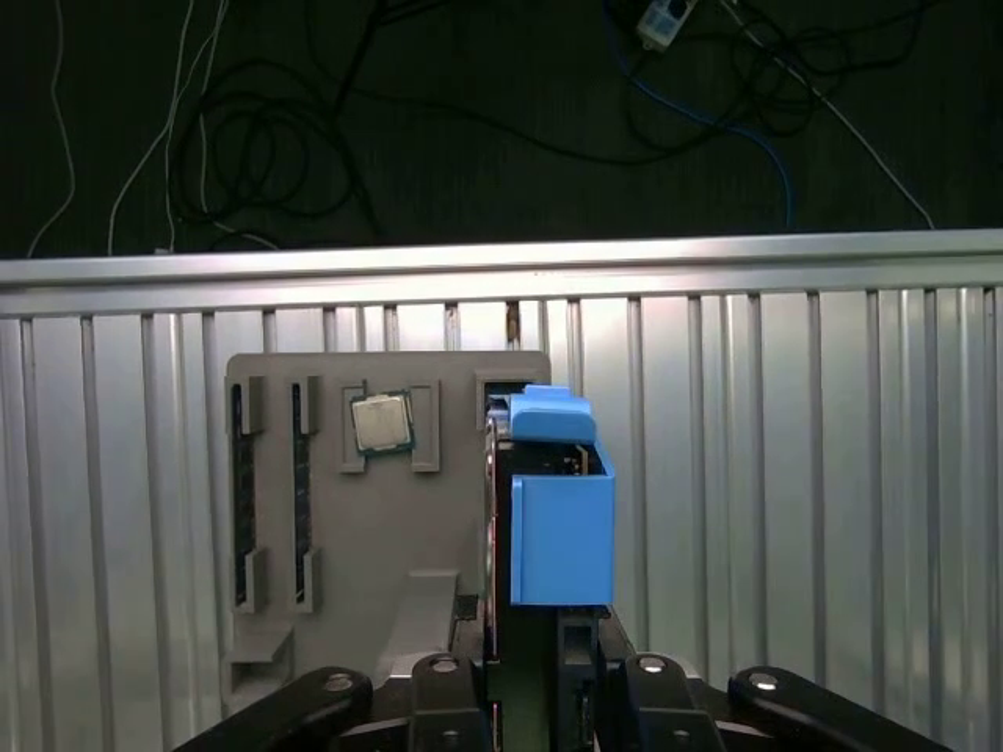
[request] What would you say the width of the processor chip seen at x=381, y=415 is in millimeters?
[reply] 35 mm.
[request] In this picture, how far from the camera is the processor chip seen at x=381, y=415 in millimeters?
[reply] 386 mm.
